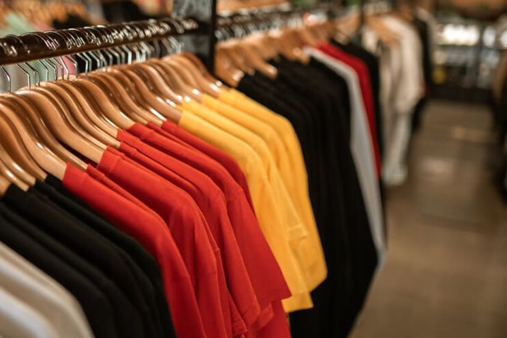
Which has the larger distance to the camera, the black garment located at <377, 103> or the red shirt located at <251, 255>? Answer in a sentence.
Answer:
Of the black garment located at <377, 103> and the red shirt located at <251, 255>, the more remote from the camera is the black garment.
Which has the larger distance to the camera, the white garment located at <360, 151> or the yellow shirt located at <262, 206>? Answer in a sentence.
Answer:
Of the white garment located at <360, 151> and the yellow shirt located at <262, 206>, the more remote from the camera is the white garment.
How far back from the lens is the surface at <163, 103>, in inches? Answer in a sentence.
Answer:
From the viewpoint of this photo, the surface at <163, 103> is 74.5 in away.
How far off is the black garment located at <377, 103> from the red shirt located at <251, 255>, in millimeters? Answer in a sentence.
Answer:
The estimated distance from the black garment located at <377, 103> to the red shirt located at <251, 255> is 1506 mm.
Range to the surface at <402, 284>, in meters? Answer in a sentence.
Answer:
From the viewpoint of this photo, the surface at <402, 284> is 3.617 m away.
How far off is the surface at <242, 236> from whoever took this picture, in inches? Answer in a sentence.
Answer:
The surface at <242, 236> is at a depth of 69.3 in.
